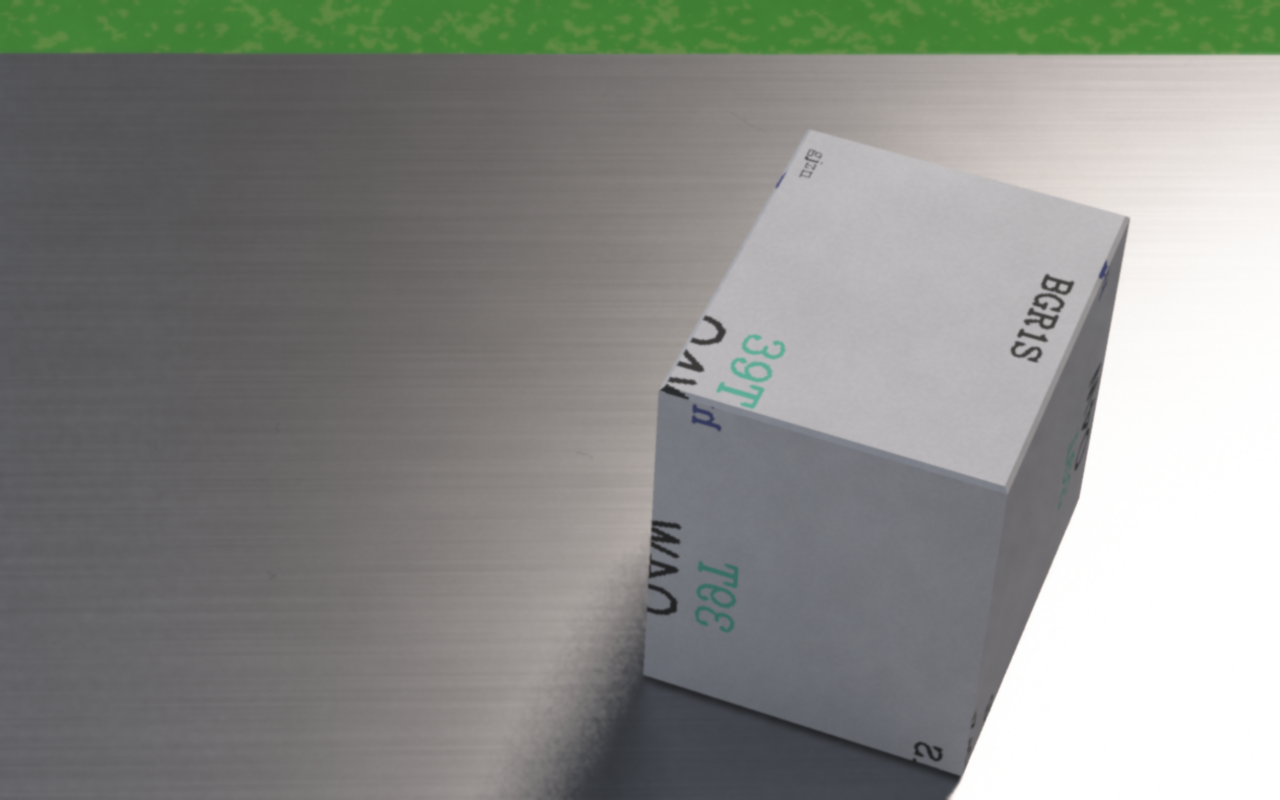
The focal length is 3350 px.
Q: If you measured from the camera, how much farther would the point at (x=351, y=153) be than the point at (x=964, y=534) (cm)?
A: 15.5
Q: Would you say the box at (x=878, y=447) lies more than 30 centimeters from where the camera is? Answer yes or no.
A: yes
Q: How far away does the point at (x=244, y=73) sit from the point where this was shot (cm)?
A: 71.0
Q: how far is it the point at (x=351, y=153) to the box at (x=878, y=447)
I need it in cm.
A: 19.5
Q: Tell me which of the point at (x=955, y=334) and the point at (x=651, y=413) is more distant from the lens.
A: point at (x=651, y=413)
